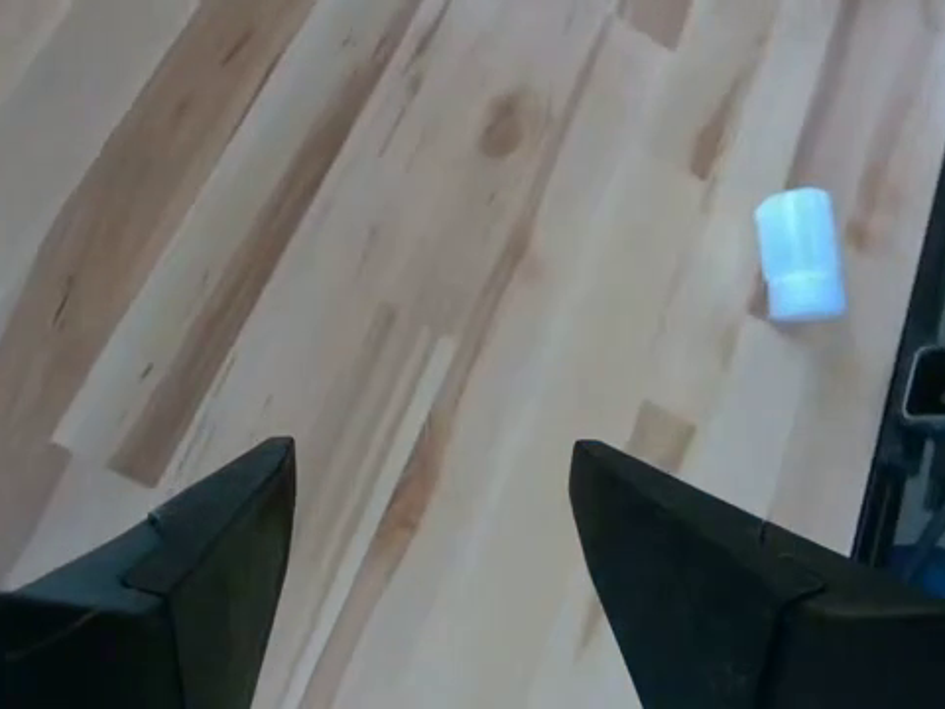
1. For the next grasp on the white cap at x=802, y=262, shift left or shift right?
right
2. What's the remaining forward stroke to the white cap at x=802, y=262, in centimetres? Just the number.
21.5
